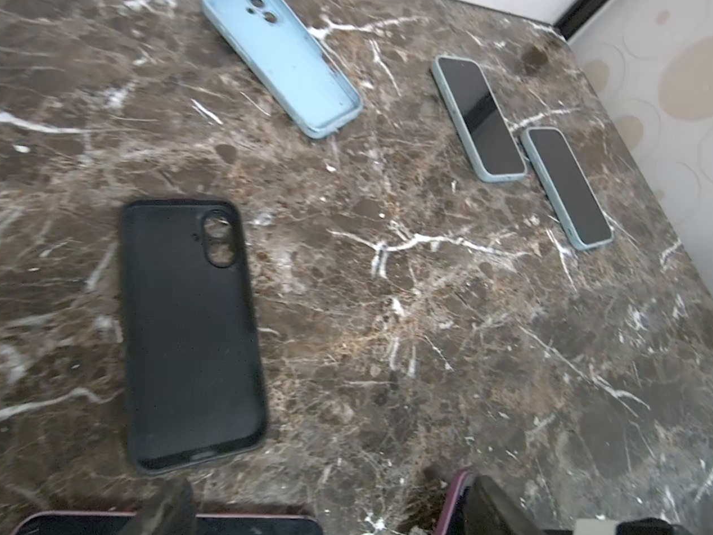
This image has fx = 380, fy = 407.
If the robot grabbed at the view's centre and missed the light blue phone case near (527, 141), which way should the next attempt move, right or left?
right
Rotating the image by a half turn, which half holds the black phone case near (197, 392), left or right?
right
